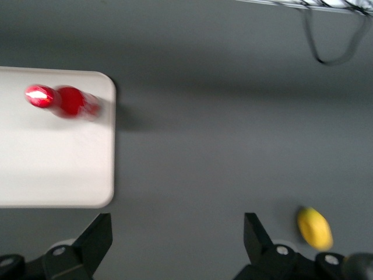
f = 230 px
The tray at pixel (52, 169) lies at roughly 449 millimetres from the camera.
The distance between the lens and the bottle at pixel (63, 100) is 310 millimetres.
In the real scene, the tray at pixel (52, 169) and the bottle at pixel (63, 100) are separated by 206 millimetres, point to point.
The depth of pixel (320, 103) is 505 millimetres.
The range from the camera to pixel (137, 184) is 469 millimetres.
